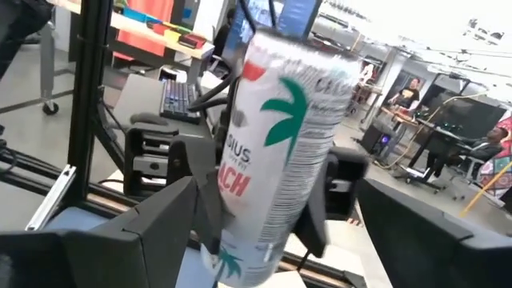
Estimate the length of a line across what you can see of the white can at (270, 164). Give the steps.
Actual size ≈ 4.9 cm
Endpoints: (224, 151), (315, 178)
Size in pixels = sqrt((315 - 224)^2 + (178 - 151)^2) = 95 px
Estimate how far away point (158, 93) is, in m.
1.13
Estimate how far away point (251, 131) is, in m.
0.12
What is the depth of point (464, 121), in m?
3.76
